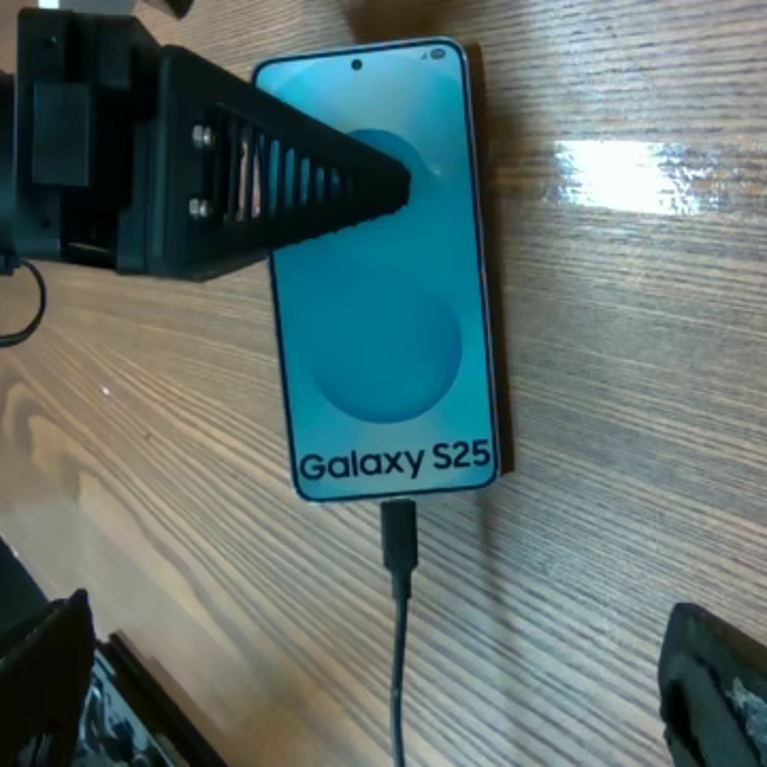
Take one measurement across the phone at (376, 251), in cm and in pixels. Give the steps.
Real span ≈ 14.5 cm
Edges: (358, 47), (398, 492)
Apparent span = √((398 − 358)² + (492 − 47)²) = 447 px
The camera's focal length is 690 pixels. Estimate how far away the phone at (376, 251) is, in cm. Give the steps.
Depth = focal length × real span ÷ apparent span = 690 × 14.5 ÷ 447 = 22.4 cm
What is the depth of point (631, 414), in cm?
19.7
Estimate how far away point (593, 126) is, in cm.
19.5
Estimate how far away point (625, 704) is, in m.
0.210
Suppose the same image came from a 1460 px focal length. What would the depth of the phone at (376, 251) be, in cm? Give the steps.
Depth = focal length × real span ÷ apparent span = 1460 × 14.5 ÷ 447 = 47.4 cm
